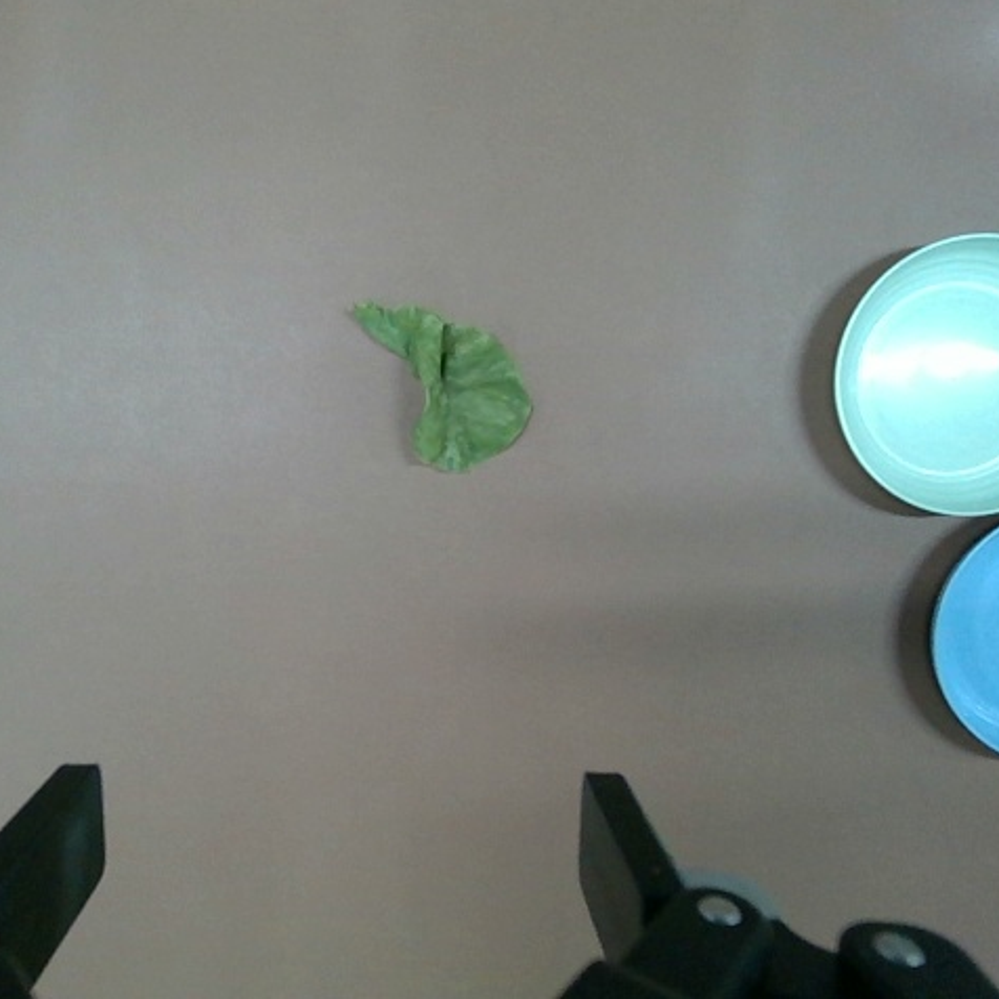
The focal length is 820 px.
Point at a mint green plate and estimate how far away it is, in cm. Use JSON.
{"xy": [949, 347], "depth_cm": 57.8}
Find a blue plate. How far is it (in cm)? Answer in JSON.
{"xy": [997, 620], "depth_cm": 59.7}
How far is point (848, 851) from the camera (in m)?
0.622
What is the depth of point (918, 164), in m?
0.579
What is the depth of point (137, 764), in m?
0.628
